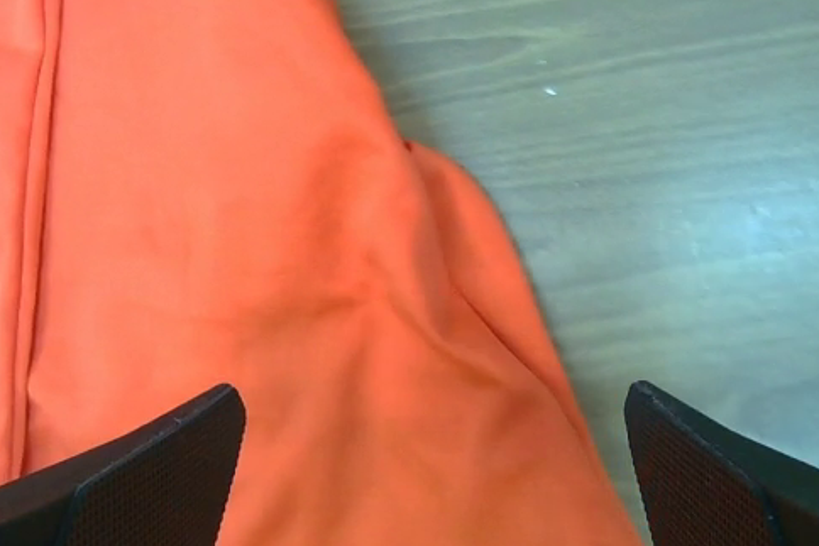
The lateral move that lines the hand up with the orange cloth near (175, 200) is 10.0 cm to the left.
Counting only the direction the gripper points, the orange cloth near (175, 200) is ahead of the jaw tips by 11.4 cm.
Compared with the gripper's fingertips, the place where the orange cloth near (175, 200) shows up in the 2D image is higher.
